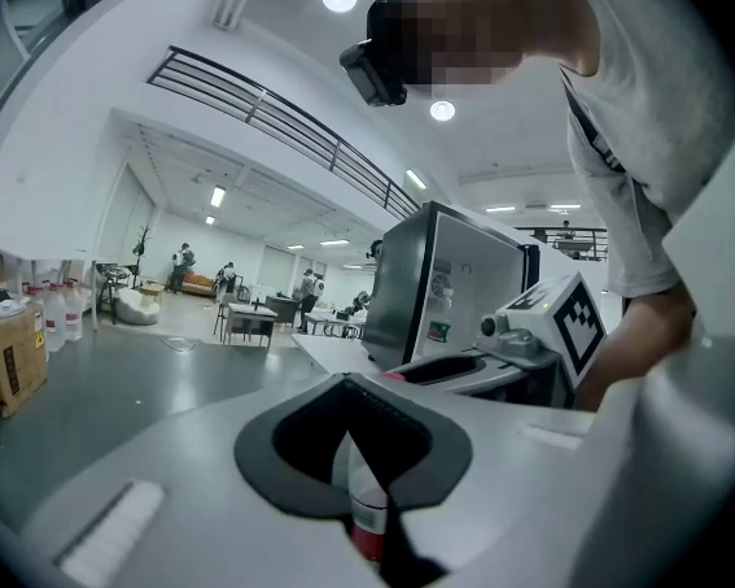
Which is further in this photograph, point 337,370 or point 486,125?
point 486,125

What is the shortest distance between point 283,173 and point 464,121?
16.102ft

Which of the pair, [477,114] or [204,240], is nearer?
[477,114]

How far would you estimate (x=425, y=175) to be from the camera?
18.677 feet

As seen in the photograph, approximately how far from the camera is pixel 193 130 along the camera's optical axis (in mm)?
1276

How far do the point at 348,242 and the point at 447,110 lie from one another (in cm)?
404.6

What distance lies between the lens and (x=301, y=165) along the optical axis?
2.416 metres

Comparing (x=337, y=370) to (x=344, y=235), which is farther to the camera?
(x=344, y=235)

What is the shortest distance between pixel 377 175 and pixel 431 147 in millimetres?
2581

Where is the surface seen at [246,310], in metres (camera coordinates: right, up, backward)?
(-1.565, -0.243, -2.275)

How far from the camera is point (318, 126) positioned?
2620 millimetres

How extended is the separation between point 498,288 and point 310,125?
3708 millimetres

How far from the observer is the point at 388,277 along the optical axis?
2.153 feet

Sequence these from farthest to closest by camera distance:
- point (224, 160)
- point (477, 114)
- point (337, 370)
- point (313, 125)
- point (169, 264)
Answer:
point (169, 264) → point (477, 114) → point (313, 125) → point (224, 160) → point (337, 370)

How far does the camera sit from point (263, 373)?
179.7cm

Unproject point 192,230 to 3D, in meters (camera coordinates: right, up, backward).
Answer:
(-5.649, 1.999, -4.688)

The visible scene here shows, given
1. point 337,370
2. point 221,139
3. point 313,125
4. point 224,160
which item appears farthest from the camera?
point 313,125

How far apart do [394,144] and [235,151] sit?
4188 mm

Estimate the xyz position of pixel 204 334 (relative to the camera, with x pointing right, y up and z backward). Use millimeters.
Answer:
(-2758, -749, -2669)

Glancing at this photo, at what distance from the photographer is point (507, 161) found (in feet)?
15.236

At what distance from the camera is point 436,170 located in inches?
226.98

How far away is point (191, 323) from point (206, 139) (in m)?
3.189

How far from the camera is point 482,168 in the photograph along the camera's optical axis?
17.240 ft
